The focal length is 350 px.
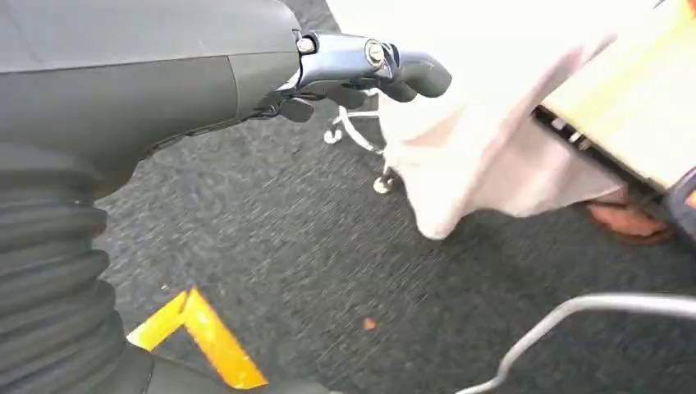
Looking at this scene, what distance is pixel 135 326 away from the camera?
82.4cm

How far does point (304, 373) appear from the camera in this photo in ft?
2.589
